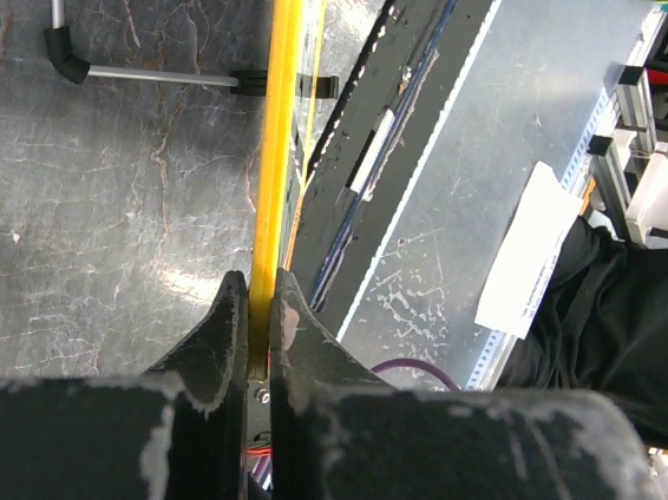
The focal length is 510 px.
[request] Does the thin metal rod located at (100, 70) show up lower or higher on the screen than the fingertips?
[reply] higher
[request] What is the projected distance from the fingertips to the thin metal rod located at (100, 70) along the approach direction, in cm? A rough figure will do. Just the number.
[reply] 13
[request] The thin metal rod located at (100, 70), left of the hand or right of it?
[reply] left
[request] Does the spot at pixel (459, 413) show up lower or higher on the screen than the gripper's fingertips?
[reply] lower
